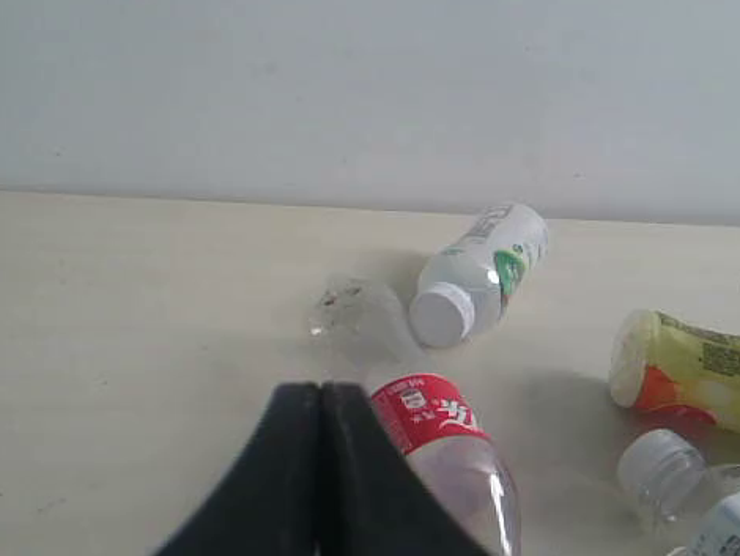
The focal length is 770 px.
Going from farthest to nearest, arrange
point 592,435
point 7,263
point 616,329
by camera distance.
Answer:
1. point 616,329
2. point 7,263
3. point 592,435

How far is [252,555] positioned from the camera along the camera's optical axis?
0.073 m

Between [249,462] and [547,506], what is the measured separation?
0.372 metres

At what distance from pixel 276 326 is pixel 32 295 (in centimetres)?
16.8

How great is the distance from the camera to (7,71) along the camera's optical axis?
60.5 cm

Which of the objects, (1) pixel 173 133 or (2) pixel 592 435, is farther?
(1) pixel 173 133

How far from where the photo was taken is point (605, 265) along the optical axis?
2.340ft

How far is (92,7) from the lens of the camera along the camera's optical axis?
0.593m

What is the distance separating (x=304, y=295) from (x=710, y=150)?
0.486 m

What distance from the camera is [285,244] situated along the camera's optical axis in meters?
0.648

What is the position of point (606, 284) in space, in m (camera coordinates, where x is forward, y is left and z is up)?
(0.681, -0.201, -0.005)

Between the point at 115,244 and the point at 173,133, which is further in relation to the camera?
the point at 173,133

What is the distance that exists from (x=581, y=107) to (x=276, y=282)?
362 mm

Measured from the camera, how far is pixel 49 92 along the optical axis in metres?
0.622

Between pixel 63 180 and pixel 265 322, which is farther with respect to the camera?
pixel 63 180

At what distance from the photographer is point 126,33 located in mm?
611

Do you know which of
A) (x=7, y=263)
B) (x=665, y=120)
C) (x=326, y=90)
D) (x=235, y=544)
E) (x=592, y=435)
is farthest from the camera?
(x=665, y=120)

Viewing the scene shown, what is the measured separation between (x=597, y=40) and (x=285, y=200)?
32.3cm

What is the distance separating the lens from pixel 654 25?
72.6cm

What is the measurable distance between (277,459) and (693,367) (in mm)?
439

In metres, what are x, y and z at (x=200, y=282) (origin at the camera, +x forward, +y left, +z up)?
(0.570, 0.126, -0.004)

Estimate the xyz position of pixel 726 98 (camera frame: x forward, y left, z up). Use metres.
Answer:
(0.789, -0.351, 0.178)

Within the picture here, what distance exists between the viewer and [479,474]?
13.92 inches
